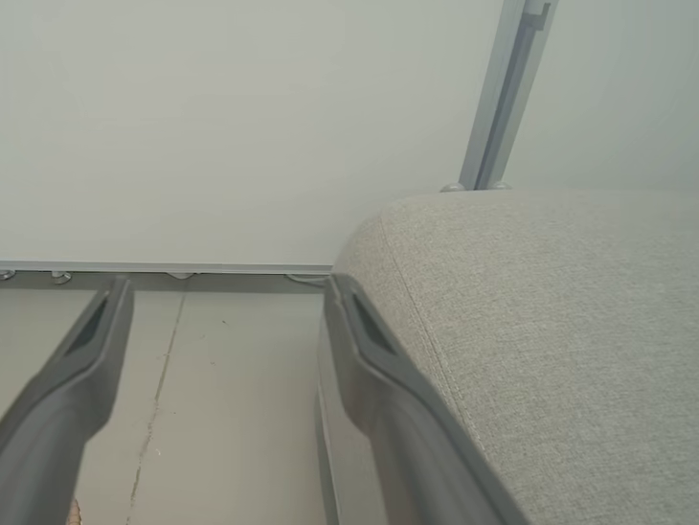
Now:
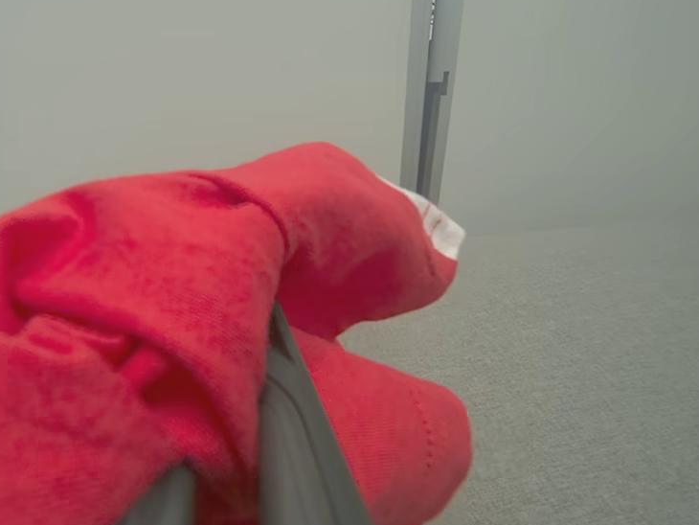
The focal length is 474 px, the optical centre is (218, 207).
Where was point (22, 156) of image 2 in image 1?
[70, 60]
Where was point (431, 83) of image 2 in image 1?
[528, 15]
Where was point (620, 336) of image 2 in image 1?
out of view
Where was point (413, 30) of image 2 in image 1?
out of view
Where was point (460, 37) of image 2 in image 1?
out of view
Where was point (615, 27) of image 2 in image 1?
out of view
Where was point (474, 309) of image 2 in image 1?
[576, 264]
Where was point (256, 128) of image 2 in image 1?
[323, 53]
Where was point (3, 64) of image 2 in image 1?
out of view
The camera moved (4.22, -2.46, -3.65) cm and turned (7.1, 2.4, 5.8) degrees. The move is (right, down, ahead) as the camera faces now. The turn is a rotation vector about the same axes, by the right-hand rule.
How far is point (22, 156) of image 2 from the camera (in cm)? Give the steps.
In image 1: (70, 60)
Lens distortion: small
Corrected for the turn = (70, 60) rotated by (-7.1, -2.4, -5.8) degrees = (41, 137)
Disparity in x = 41 - 22 = 19 px
Pixels from centre = 41 - 218 = -177 px
Depth = (focal length * move right - pixels from centre * move ahead) / disparity = (474 * 4.22 - (-177) * (-3.65)) / 19 = (2000.28 - 646.05) / 19 = 1354.23 / 19 = 71.3 cm
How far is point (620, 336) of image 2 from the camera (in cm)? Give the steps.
In image 1: out of view, so can't triangulate
Estimated depth ≈ 31.4 cm
